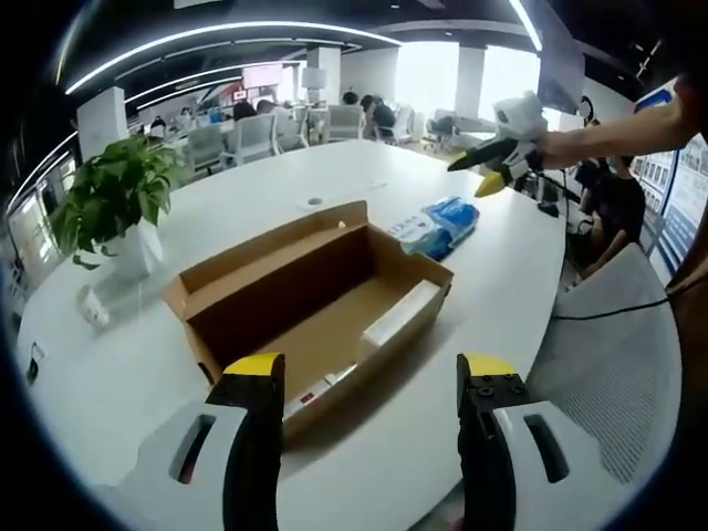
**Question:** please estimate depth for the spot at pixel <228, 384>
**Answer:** 73 mm, roughly.

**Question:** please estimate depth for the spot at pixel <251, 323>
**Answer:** 270 mm, roughly.

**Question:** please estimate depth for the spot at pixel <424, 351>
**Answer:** 288 mm, roughly.

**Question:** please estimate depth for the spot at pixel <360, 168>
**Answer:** 827 mm, roughly.

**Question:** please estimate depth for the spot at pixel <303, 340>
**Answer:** 293 mm, roughly.

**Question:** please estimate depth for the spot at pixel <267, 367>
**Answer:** 89 mm, roughly.

